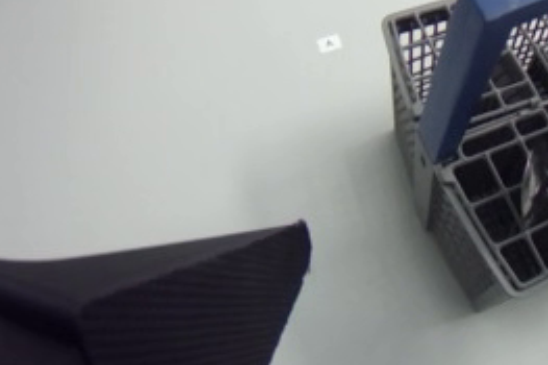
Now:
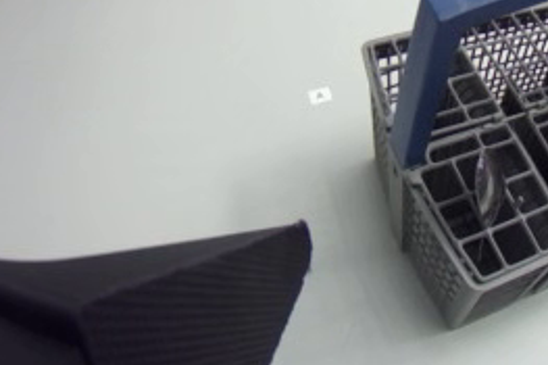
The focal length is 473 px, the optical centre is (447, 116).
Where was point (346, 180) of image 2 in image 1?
[364, 155]
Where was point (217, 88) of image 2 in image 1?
[223, 57]
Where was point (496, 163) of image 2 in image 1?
[534, 155]
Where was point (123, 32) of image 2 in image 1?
[122, 0]
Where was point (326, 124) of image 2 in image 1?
[341, 89]
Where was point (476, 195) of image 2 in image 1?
[513, 192]
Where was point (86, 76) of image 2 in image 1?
[84, 50]
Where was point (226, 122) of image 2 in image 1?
[233, 93]
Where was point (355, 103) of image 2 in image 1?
[370, 69]
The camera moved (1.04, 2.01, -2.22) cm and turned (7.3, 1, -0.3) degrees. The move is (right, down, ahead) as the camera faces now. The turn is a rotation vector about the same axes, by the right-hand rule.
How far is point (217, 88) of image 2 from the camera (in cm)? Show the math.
Same point in image 1: (223, 57)
Lens distortion: too large to triangulate
Estimated depth ≈ 37.6 cm
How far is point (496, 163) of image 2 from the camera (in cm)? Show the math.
Same point in image 1: (534, 155)
Lens distortion: small
With the camera's turn undone = (534, 155) rotated by (-7.3, -1, 0.3) degrees = (527, 217)
Shift in y = 217 - 163 = 54 px
Pixels from centre = 217 - 116 = 101 px
Depth = (focal length × move down - pixels from centre × move ahead) / shift = (473 × 2.01 - 101 × (-2.22)) / 54 = (950.73 - (-224.22)) / 54 = 1174.95 / 54 = 21.8 cm
